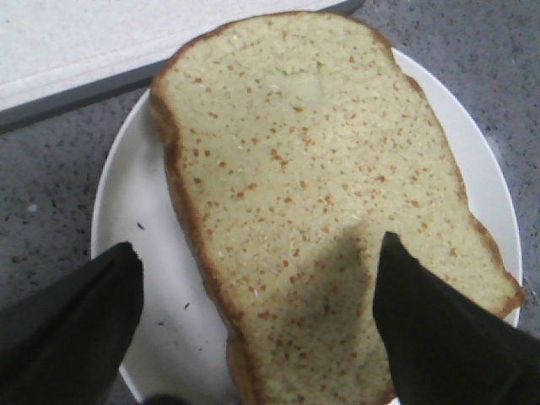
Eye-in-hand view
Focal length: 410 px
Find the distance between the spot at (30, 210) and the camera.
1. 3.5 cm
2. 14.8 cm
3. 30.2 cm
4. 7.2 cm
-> 2. 14.8 cm
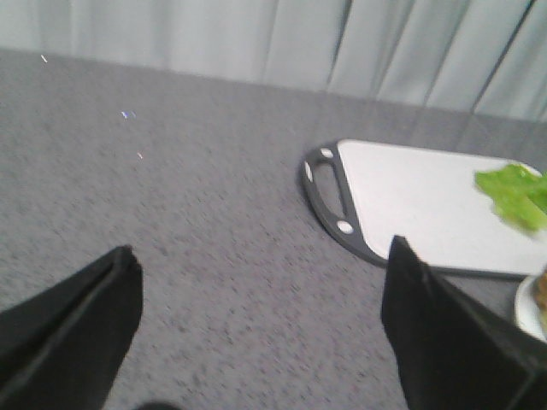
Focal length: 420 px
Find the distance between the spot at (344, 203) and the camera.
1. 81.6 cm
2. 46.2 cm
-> 2. 46.2 cm
